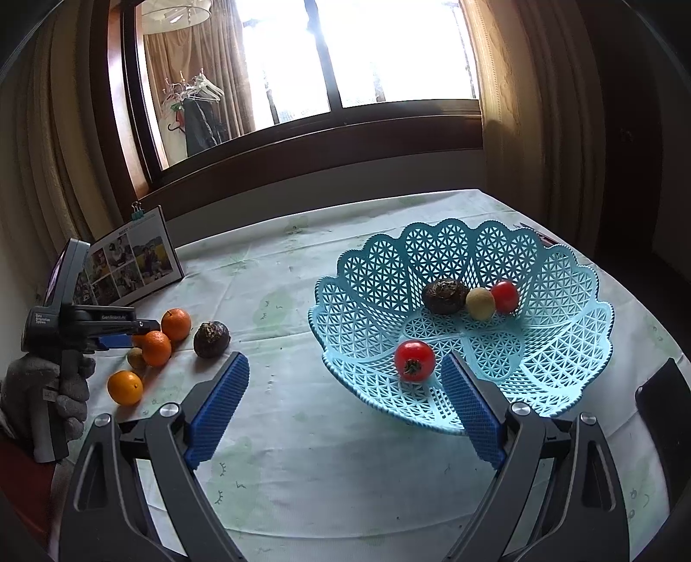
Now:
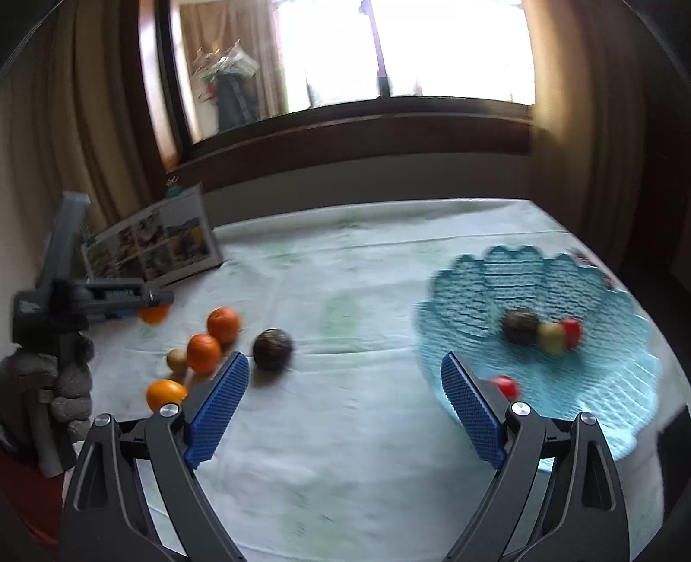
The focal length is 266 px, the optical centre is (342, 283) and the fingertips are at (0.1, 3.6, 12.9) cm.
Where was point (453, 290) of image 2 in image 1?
[369, 268]
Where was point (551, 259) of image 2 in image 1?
[479, 228]
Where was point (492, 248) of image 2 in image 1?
[413, 226]
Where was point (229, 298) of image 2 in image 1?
[185, 304]
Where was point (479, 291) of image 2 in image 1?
[398, 267]
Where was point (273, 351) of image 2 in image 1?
[209, 339]
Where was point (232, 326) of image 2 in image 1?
[184, 324]
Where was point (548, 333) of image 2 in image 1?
[476, 300]
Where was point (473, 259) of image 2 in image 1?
[393, 238]
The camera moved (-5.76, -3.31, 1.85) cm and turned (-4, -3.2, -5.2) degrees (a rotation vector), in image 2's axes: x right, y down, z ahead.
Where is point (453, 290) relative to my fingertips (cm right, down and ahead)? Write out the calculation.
Same point in image 1: (369, 268)
Lens distortion: too large to triangulate
Depth by eye ~ 21.5 cm
Right of the camera ~ 9.6 cm
Down from the camera ~ 0.6 cm
Offset = (right, down, depth) - fingertips = (9.6, 0.6, 21.5) - (0.1, 3.6, 12.9) = (9.5, -3.0, 8.6) cm
Between the fingers? no
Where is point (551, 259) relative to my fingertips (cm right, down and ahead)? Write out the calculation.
Same point in image 1: (479, 228)
Lens distortion: too large to triangulate
Depth by eye ~ 20.8 cm
Right of the camera ~ 21.2 cm
Down from the camera ~ -2.5 cm
Offset = (right, down, depth) - fingertips = (21.2, -2.5, 20.8) - (0.1, 3.6, 12.9) = (21.1, -6.1, 7.9) cm
Between the fingers? no
